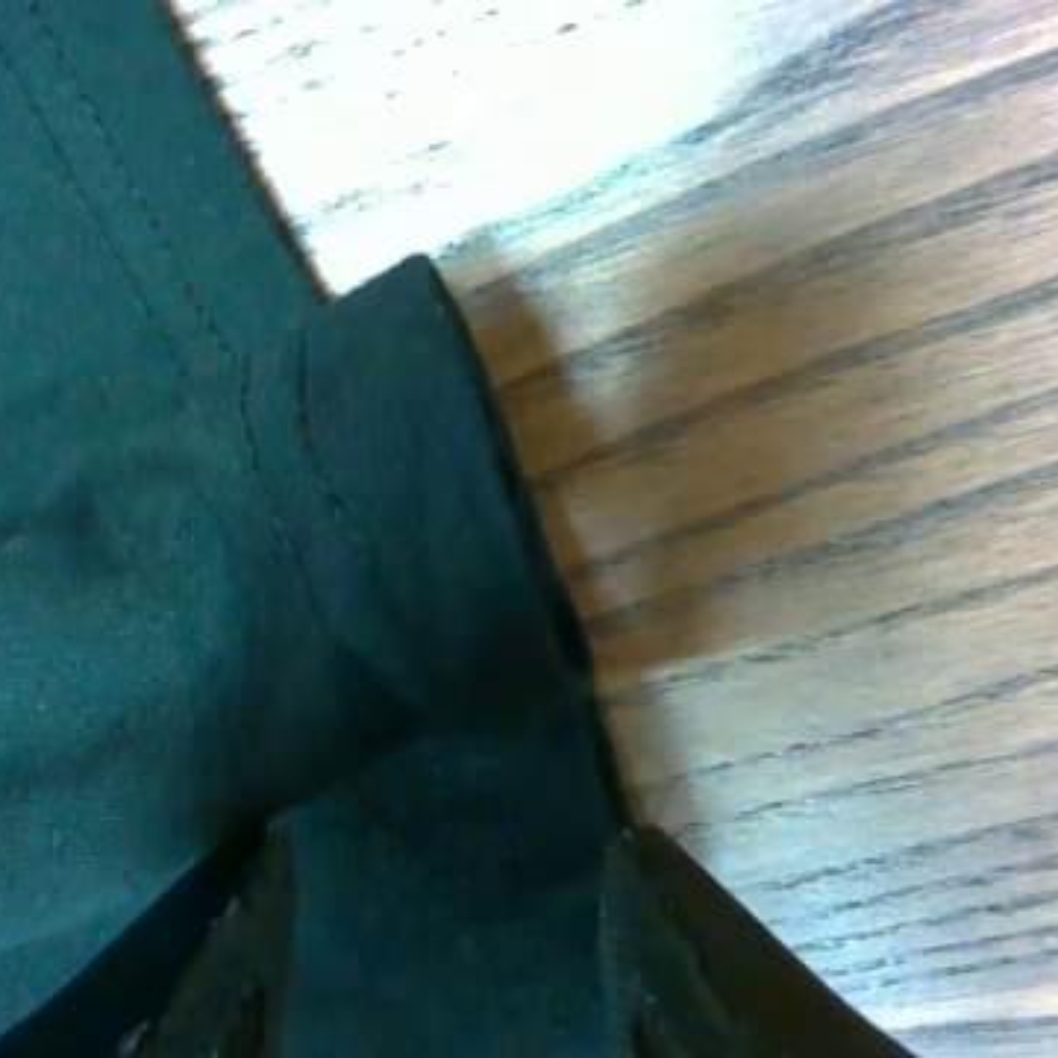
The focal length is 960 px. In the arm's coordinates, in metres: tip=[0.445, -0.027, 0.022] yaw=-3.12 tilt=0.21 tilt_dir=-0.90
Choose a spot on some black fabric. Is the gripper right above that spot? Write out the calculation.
Black fabric: at (30, 568)
Where the gripper would land: (469, 751)
Gap right in the picture ≈ -0.058 m
Gap up in the picture ≈ 0.020 m
Picture right, in the arm's axes = (cos(yaw), sin(yaw)) = (cos(-3.12), sin(-3.12)) = (-1.000, -0.022)
Picture up, in the arm's axes = (-sin(yaw), cos(yaw)) = (0.022, -1.000)
Move = gap right × picture right + gap up × picture up = -0.058 × (-1.000, -0.022) + 0.020 × (0.022, -1.000) = (0.058, -0.019) m
Target = tip + move = (0.445, -0.027) + (0.058, -0.019) = (0.503, -0.046) m
Distance to move = √(0.058² + (-0.019)²) = 0.061 m
Lined up (within 0.02 m)? 0.061 ≥ 0.02, so no
